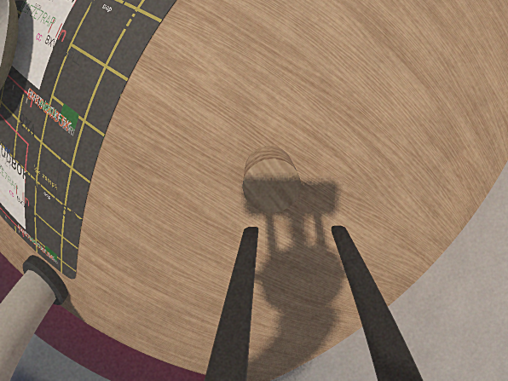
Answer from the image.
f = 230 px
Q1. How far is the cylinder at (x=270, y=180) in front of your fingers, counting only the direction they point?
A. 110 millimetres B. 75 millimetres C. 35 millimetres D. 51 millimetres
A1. D. 51 millimetres

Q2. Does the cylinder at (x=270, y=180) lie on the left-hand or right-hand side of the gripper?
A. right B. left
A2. B. left

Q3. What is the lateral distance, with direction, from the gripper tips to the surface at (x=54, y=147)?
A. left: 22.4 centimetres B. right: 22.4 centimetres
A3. A. left: 22.4 centimetres

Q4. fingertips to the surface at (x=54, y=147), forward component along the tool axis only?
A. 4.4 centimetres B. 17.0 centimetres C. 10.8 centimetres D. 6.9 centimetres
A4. D. 6.9 centimetres

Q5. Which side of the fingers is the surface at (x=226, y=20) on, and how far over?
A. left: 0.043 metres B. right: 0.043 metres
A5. A. left: 0.043 metres

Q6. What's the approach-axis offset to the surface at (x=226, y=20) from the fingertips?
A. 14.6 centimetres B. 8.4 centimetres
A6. B. 8.4 centimetres

